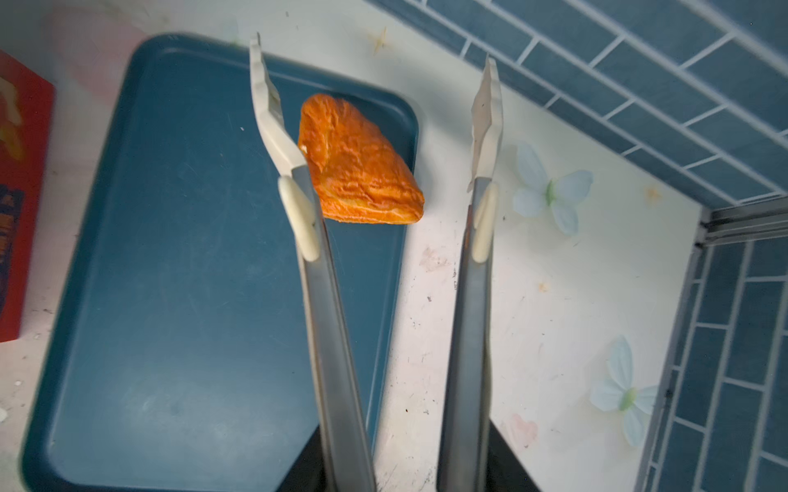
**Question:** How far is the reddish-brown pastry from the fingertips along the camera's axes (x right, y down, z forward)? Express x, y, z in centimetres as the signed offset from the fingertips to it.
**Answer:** (-2.8, -10.6, 15.0)

